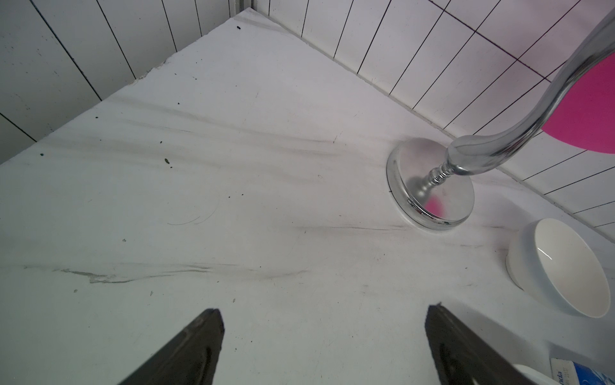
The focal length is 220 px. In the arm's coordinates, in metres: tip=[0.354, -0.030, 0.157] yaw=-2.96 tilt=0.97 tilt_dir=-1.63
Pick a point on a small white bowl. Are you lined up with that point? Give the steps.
Small white bowl: at (554, 268)
Where the gripper would land, going straight down: (270, 310)
Gap right in the picture ≈ 0.420 m
Gap up in the picture ≈ 0.050 m
Picture right, in the arm's axes = (cos(yaw), sin(yaw)) = (cos(-2.96), sin(-2.96)) = (-0.984, -0.181)
Picture up, in the arm's axes = (-sin(yaw), cos(yaw)) = (0.181, -0.984)
Move = gap right × picture right + gap up × picture up = 0.420 × (-0.984, -0.181) + 0.050 × (0.181, -0.984) = (-0.404, -0.125) m
Target = tip + move = (0.354, -0.030) + (-0.404, -0.125) = (-0.050, -0.155) m
Distance to move = √((-0.404)² + (-0.125)²) = 0.423 m
Lined up (within 0.02 m)? 0.423 ≥ 0.02, so no
